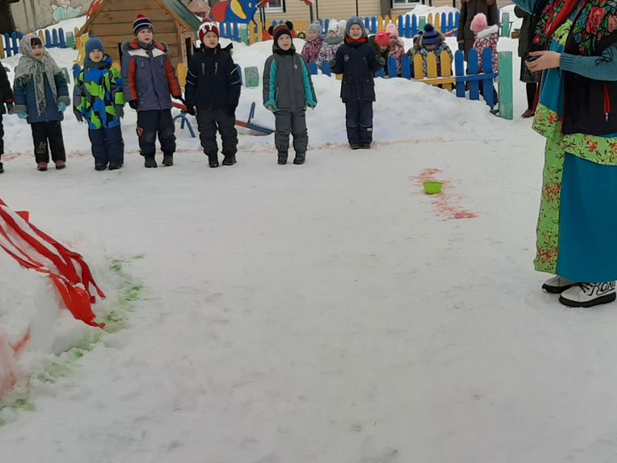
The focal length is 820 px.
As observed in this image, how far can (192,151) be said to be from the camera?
9603mm

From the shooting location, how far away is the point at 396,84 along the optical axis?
10.5 metres

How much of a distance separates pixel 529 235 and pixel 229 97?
4188mm

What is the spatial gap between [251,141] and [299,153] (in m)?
1.25

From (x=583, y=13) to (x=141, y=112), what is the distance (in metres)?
5.81

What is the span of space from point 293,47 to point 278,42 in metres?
0.18

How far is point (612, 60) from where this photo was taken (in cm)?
387

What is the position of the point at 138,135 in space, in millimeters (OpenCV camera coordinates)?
(-1861, -1059, 9108)

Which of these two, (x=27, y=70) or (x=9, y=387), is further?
(x=27, y=70)

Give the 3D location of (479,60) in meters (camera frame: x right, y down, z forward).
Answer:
(2.19, -2.19, 10.37)

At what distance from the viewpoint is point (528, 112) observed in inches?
396

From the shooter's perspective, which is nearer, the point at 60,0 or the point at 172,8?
the point at 172,8

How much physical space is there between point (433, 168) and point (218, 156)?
2.49 meters

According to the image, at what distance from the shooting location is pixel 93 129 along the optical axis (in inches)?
345

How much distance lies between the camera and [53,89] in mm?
8808

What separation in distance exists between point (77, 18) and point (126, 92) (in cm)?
1975

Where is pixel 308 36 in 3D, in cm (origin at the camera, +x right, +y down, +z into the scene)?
(0, -309, 1296)

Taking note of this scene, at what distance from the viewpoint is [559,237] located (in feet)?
14.2

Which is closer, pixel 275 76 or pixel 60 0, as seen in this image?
pixel 275 76

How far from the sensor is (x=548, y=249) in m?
4.40

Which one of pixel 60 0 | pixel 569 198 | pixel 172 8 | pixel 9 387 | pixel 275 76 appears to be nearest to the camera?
pixel 9 387

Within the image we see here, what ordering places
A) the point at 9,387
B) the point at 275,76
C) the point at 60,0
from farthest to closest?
the point at 60,0, the point at 275,76, the point at 9,387

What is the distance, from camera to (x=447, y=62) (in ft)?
34.7
